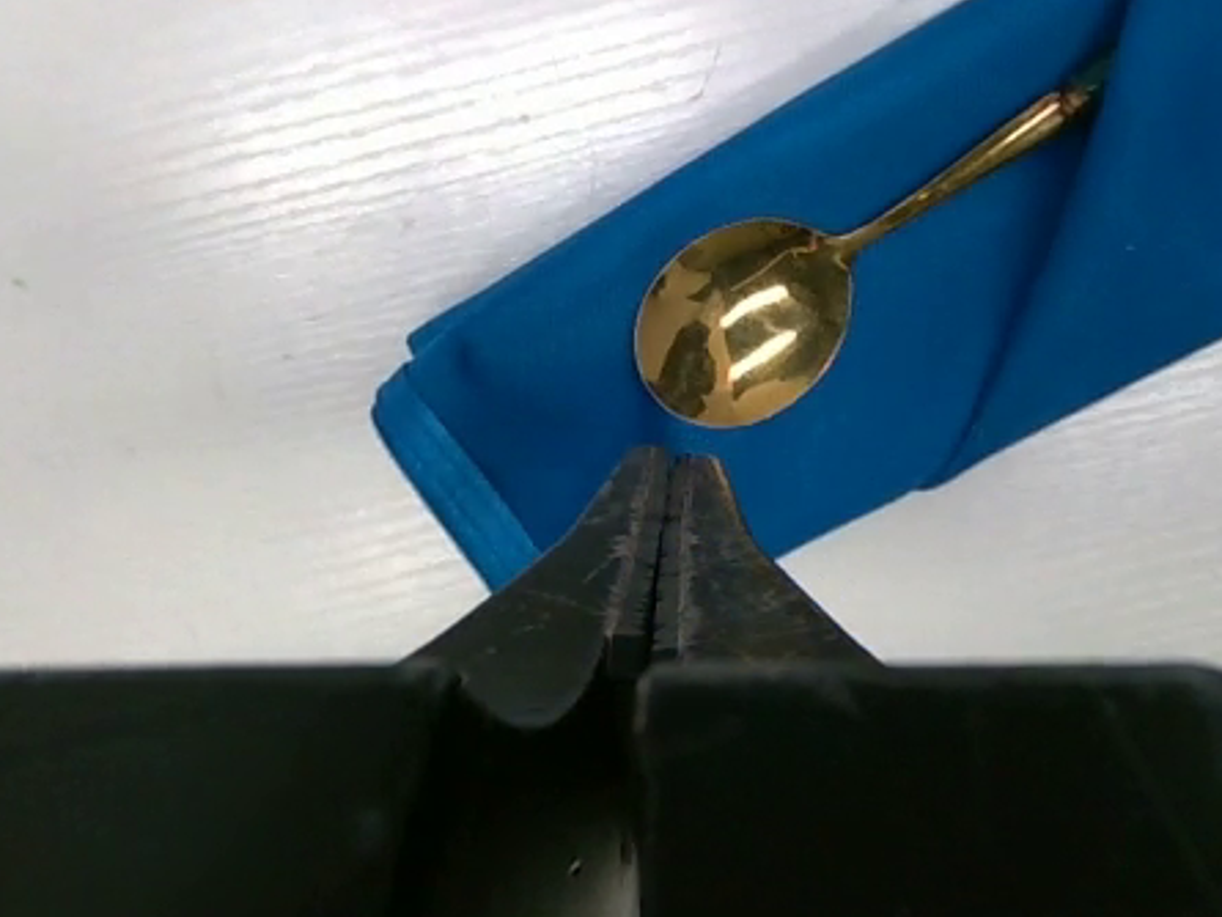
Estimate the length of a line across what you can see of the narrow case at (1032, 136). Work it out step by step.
Real size: about 8.1 cm
Edge pixels: (953, 10), (1172, 361)
Size in the image = sqrt((1172 - 953)^2 + (361 - 10)^2) = 414 px
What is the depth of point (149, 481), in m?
0.250
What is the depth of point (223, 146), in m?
0.228
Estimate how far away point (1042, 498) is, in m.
0.240
